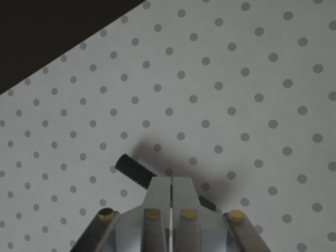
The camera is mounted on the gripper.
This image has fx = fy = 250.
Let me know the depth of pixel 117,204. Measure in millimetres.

283 millimetres

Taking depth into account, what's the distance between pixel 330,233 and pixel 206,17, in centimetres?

24.3 centimetres

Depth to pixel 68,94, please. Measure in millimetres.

298 millimetres

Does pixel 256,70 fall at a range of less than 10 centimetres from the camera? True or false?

False

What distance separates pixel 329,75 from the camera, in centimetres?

23.1 centimetres

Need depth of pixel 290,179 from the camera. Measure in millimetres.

239 millimetres

